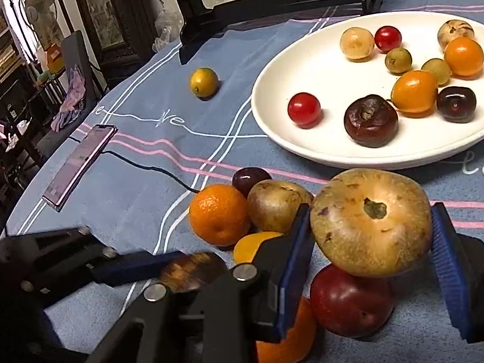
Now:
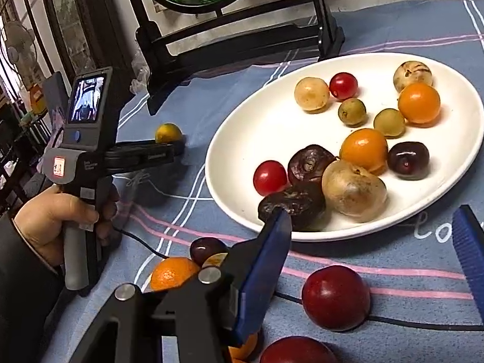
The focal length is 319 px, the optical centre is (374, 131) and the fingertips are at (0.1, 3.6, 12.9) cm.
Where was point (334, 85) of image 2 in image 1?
[380, 37]
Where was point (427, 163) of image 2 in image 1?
[474, 108]
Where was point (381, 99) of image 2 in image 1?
[426, 53]
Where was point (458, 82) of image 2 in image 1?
out of view
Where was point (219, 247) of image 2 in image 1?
[264, 175]
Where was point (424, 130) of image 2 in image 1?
[468, 82]
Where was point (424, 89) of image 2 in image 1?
[469, 43]
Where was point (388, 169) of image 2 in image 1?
[436, 110]
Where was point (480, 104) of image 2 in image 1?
out of view
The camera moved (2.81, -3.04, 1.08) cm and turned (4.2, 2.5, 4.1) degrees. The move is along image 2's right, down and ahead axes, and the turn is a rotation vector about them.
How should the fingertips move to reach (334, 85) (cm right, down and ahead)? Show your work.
Match in image 1: (380, 37)
Lens distortion: small
Corrected for the turn = (380, 37) rotated by (-4.2, -2.5, -4.1) degrees = (360, 62)
Shift in x = 360 - 334 = 26 px
Pixels from centre = 360 - 374 = -14 px
Depth = (focal length · move right - pixels from centre · move ahead) / shift = (319 · 2.81 - (-14) · 1.08) / 26 = (896.39 - (-15.12)) / 26 = 911.51 / 26 = 35.1 cm
Right of the camera = (x - centre x) · depth / focal length = (334 - 374) · 35.1 / 319 = -4.4 cm
Down from the camera = (y - centre y) · depth / focal length = (85 - 131) · 35.1 / 319 = -5.1 cm
From the fingertips = (right, down, depth) - fingertips = (-4.4, -5.1, 35.1) - (0.1, 3.6, 12.9) = (-4.5, -8.7, 22.2) cm
Between the fingers? no
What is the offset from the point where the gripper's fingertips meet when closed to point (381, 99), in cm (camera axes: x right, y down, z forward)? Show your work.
Match in image 1: (426, 53)
Lens distortion: small
Corrected for the turn = (426, 53) rotated by (-4.2, -2.5, -4.1) degrees = (406, 75)
Shift in x = 406 - 381 = 25 px
Pixels from centre = 406 - 374 = 32 px
Depth = (focal length · move right - pixels from centre · move ahead) / shift = (319 · 2.81 - 32 · 1.08) / 25 = (896.39 - 34.56) / 25 = 861.83 / 25 = 34.5 cm
Right of the camera ≈ 0.9 cm
Down from the camera ≈ -3.4 cm
From the fingertips = (right, down, depth) - fingertips = (0.9, -3.4, 34.5) - (0.1, 3.6, 12.9) = (0.8, -7.0, 21.6) cm
Between the fingers? no
